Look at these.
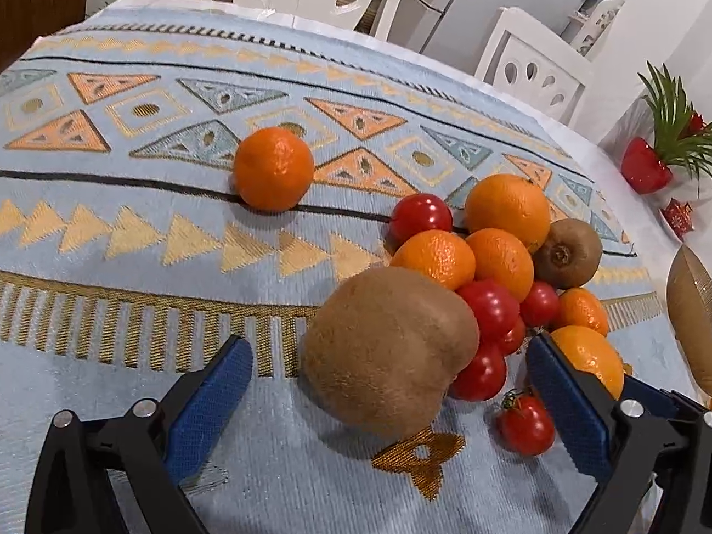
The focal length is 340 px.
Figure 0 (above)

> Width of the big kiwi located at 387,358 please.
I'd say 5.1 cm.
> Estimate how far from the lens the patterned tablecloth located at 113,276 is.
It's about 10.4 cm away.
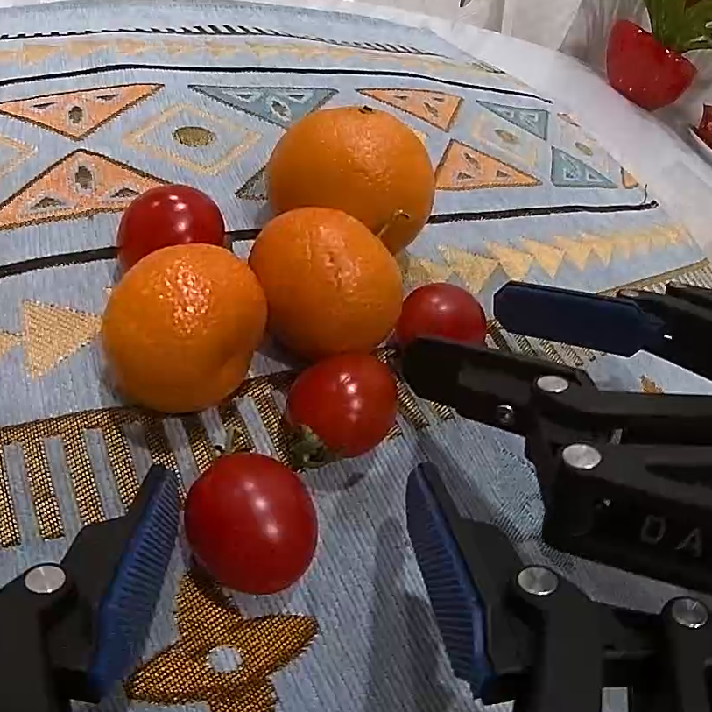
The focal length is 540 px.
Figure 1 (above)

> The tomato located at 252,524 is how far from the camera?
Close to 10.1 cm.
